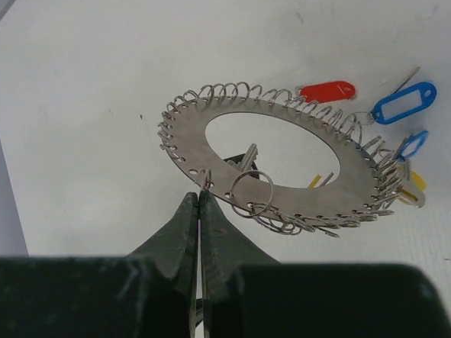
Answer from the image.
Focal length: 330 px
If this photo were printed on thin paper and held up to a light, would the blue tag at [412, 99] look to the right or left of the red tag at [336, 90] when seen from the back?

left

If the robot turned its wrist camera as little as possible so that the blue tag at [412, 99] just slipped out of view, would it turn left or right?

left

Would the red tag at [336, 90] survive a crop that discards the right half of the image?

no

